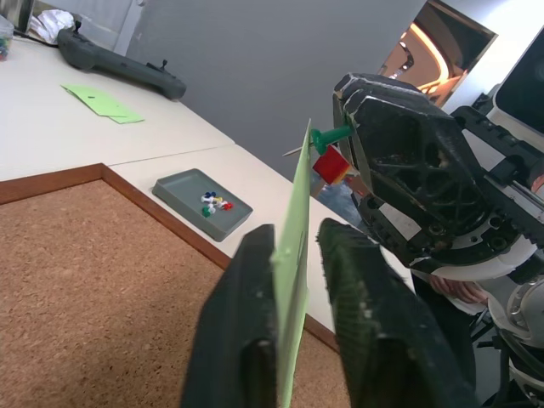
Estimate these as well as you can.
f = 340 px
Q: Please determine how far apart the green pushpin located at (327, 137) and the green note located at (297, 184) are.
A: 2.7 cm
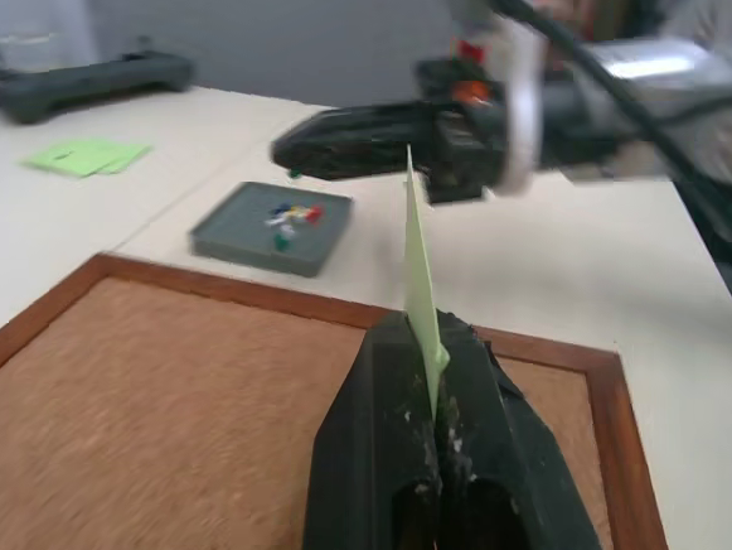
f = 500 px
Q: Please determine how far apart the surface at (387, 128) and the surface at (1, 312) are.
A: 22.5 cm
